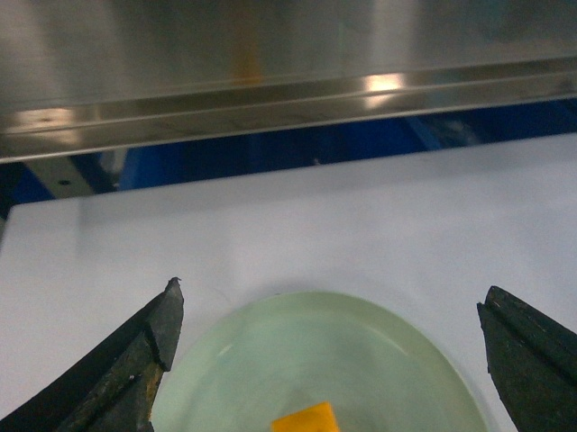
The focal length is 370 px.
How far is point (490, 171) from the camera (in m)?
0.314
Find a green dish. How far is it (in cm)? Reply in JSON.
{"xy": [289, 353], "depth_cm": 22.0}
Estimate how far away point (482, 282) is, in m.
0.254
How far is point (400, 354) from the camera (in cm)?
21.9
